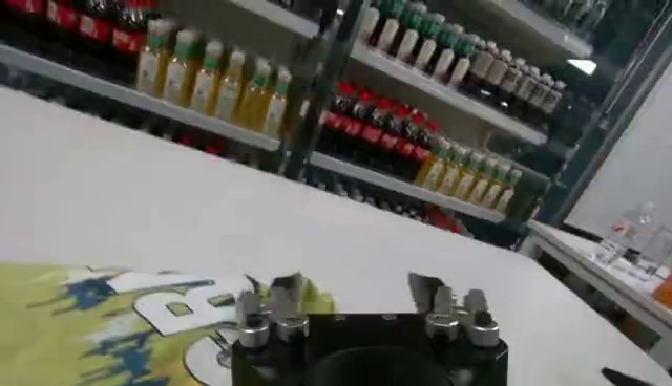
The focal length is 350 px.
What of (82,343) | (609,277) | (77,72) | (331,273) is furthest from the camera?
(609,277)

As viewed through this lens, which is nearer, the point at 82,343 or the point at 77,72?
the point at 82,343

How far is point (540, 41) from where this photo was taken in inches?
52.45

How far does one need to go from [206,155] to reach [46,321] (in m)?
0.385

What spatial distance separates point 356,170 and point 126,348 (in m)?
1.012

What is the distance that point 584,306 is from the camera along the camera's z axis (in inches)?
26.91

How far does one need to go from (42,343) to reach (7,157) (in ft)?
0.824

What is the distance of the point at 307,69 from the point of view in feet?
3.365

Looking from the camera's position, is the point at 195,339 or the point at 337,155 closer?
the point at 195,339

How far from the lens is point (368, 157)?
4.080ft

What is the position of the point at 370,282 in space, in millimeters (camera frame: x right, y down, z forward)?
(41, 106, 430)

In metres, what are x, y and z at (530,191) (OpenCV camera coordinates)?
(0.788, -0.024, 1.400)

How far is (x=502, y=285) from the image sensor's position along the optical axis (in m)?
0.603

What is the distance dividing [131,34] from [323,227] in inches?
32.21

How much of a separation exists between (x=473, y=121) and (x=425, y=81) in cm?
60.4

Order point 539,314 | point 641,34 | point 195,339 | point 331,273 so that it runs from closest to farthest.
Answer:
point 195,339
point 331,273
point 539,314
point 641,34

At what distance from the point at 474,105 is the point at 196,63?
928 millimetres

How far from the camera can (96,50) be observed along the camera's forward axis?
91.6 centimetres

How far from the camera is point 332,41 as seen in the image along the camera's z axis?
0.942 meters

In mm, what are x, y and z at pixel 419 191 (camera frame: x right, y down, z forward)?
(308, -22, 1293)

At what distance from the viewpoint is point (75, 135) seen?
453 mm

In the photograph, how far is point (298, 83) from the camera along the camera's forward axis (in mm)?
1057

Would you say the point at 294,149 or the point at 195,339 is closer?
the point at 195,339
